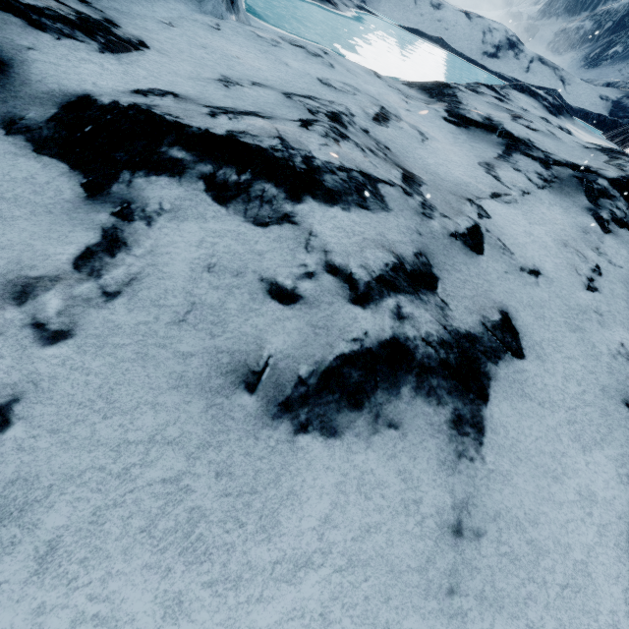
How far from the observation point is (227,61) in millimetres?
5285

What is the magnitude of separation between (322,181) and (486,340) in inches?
87.1

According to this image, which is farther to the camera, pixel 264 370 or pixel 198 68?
pixel 198 68

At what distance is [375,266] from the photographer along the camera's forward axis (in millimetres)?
2773

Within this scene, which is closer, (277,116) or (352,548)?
(352,548)

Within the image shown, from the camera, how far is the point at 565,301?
13.1 feet

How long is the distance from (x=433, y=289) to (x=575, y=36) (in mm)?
68931

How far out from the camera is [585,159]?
782 cm

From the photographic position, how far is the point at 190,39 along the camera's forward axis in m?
5.28

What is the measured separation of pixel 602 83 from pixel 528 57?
498 inches

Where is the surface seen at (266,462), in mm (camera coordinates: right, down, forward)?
(-260, 807, 1716)

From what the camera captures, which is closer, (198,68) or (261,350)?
(261,350)

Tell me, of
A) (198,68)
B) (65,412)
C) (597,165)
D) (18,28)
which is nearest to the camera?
(65,412)

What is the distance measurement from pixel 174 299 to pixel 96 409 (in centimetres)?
75

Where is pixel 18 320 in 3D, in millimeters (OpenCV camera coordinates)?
(-1564, 34, 1660)

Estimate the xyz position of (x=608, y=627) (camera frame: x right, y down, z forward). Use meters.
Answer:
(1.74, 1.85, 1.86)

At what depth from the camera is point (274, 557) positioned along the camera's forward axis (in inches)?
59.0

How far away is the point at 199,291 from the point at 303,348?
793 millimetres

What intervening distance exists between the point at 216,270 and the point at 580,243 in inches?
243

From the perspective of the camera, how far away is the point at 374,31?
19.5 meters

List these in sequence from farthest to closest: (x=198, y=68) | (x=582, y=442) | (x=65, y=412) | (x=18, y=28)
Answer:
(x=198, y=68) → (x=18, y=28) → (x=582, y=442) → (x=65, y=412)

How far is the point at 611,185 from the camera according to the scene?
7.03m

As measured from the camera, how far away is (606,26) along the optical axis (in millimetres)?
43562
